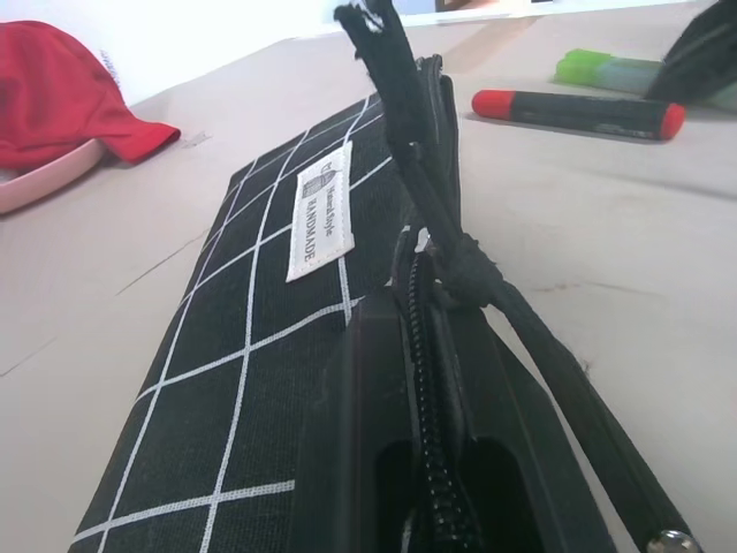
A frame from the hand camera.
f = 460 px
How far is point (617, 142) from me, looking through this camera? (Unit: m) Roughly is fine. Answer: Roughly 0.24 metres.
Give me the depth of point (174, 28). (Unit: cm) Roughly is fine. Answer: I'd say 64 centimetres.
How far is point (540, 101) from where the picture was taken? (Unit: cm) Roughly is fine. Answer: 28 centimetres or so.
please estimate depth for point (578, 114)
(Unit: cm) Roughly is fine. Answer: The depth is 26 centimetres.
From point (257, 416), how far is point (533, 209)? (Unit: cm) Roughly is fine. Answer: approx 15 centimetres
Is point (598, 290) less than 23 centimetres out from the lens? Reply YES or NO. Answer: YES
